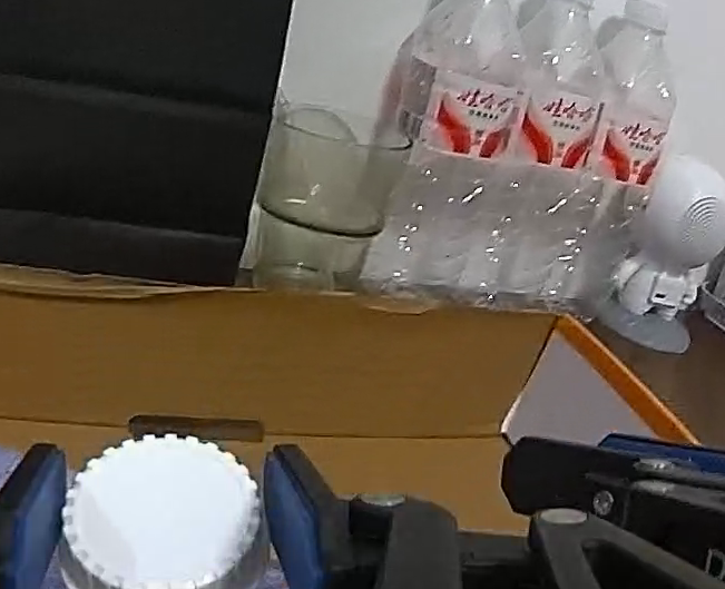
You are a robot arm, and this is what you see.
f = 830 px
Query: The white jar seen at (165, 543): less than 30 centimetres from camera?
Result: Yes.
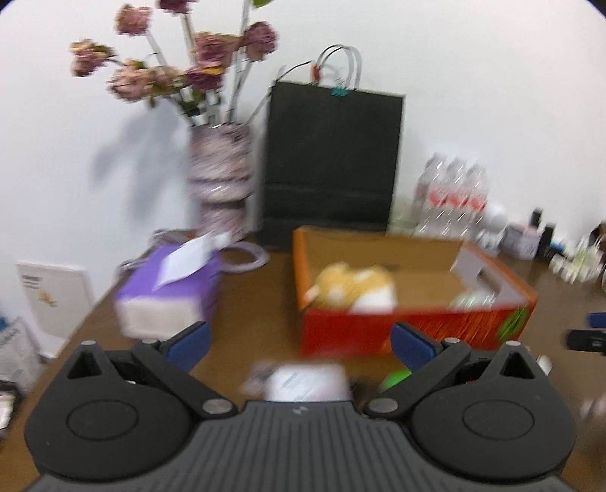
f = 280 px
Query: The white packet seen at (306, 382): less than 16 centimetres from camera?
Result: No.
